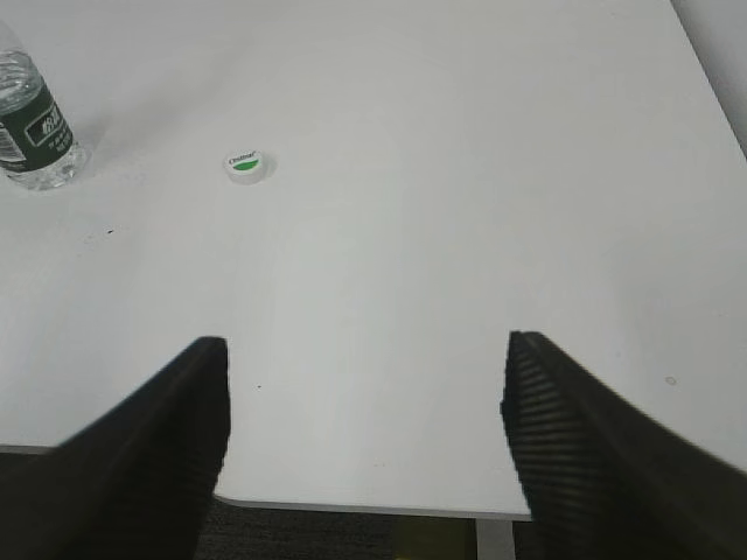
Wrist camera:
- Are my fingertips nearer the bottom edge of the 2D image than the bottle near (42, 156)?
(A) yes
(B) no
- A
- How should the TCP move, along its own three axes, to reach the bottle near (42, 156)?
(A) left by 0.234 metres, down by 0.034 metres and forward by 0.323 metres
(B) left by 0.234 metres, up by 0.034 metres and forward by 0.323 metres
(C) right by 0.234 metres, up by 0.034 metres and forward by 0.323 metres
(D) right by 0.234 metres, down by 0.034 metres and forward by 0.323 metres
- A
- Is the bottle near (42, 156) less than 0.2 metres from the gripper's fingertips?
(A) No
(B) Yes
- A
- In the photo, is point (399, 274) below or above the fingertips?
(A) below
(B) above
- B
